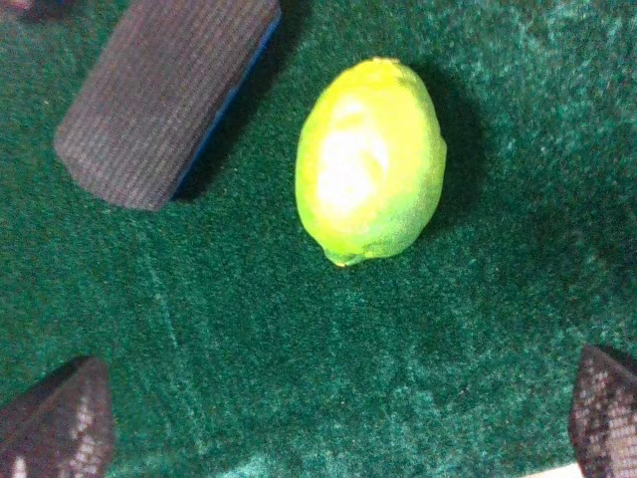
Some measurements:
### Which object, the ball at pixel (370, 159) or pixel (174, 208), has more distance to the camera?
Pixel (174, 208).

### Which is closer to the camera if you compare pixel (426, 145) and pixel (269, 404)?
Pixel (426, 145).

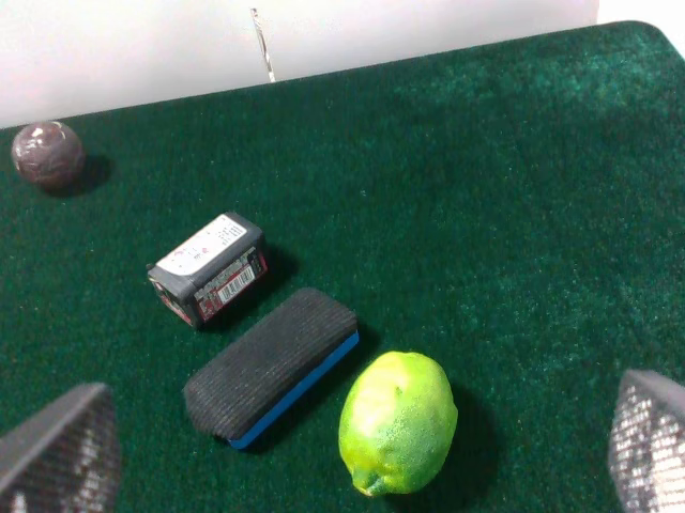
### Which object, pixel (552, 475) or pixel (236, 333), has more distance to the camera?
Pixel (236, 333).

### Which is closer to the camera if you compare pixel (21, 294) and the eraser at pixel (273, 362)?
The eraser at pixel (273, 362).

